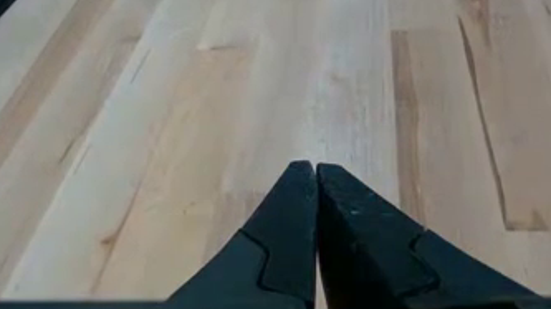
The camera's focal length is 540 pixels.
Q: Which one is more distant from the lens: point (247, 60) or point (409, 278)?
A) point (247, 60)
B) point (409, 278)
A: A
Q: what depth is point (141, 225) at
A) 17.6 cm
B) 11.7 cm
C) 26.6 cm
A: C
Q: From the camera, how far is point (111, 66)?
A) 17.4 cm
B) 36.7 cm
A: B
